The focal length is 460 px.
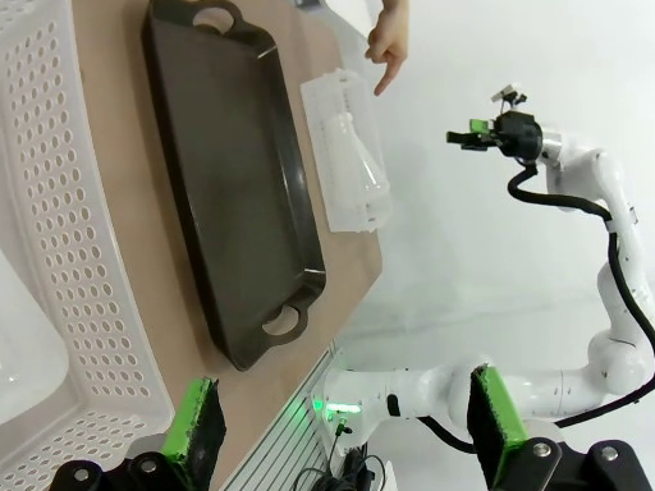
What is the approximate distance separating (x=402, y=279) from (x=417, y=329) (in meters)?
0.242

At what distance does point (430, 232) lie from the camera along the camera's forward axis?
1.734 m

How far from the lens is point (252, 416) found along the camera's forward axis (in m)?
0.501

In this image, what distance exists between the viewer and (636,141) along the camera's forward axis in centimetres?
143.2

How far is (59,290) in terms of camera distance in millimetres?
272

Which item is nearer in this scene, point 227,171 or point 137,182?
point 137,182

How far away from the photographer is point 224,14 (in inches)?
21.43

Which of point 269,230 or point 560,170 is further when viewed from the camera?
point 560,170

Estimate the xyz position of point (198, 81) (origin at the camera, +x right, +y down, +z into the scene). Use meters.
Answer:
(-0.142, -0.182, 0.479)

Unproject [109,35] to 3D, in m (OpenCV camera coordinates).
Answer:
(-0.195, -0.189, 0.354)

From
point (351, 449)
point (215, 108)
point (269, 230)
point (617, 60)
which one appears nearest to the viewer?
point (215, 108)

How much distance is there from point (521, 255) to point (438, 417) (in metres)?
0.907

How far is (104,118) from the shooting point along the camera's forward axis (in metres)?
0.346

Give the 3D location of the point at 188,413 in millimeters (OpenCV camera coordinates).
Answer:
(-39, 47, 119)

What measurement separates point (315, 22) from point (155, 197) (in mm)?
669

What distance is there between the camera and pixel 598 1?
128.9 centimetres

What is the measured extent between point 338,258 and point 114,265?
23.26 inches

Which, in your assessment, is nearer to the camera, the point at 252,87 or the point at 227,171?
the point at 227,171

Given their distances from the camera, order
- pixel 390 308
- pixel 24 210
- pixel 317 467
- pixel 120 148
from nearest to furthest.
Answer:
pixel 24 210 → pixel 120 148 → pixel 317 467 → pixel 390 308

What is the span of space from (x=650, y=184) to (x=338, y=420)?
4.739 feet

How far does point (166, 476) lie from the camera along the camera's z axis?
0.096 metres

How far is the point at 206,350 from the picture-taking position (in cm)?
44.3

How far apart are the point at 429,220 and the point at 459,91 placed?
49.5cm
